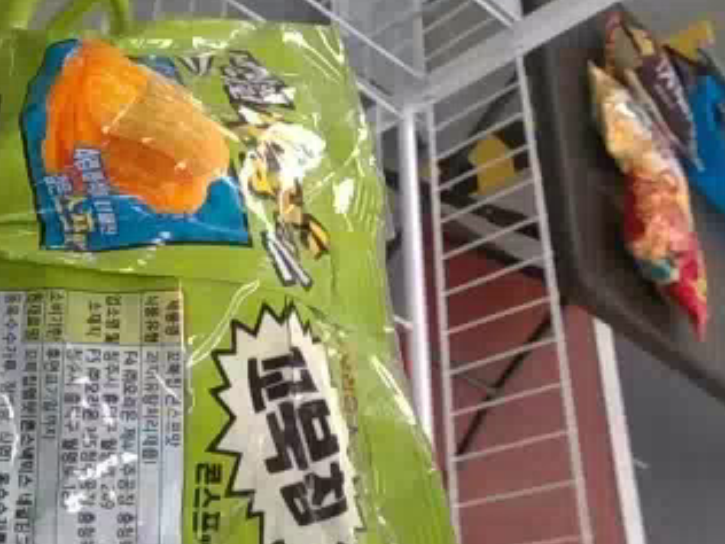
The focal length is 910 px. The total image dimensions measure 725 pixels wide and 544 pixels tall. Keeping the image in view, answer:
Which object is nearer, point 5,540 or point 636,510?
point 5,540

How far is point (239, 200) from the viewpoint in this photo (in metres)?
0.21

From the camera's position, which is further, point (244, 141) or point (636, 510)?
point (636, 510)

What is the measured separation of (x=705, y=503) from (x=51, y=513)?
317.2 cm

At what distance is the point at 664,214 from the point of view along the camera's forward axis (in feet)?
4.29

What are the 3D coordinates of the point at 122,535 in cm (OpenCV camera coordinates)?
(-4.6, 5.1, 17.1)

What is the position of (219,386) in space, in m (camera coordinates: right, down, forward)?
(-0.030, 0.024, 0.190)

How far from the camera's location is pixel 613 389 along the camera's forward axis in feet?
9.34

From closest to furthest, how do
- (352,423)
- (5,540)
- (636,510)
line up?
(5,540) < (352,423) < (636,510)

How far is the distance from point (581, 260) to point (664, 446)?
1962 mm

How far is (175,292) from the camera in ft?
0.63

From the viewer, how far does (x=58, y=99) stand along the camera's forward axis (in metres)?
0.20

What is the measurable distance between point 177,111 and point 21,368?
7.1 centimetres

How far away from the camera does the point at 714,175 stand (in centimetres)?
162.7

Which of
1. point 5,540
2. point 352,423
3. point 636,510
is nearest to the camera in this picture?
point 5,540

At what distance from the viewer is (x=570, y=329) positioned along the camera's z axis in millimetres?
2813

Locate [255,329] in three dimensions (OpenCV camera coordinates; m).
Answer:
(-0.024, 0.013, 0.198)

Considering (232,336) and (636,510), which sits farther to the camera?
(636,510)

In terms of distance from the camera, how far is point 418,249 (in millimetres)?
608

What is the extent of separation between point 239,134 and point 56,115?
1.77 inches

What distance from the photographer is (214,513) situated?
18.0cm

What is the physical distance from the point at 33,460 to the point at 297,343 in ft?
0.20

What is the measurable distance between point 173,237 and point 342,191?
0.06 metres
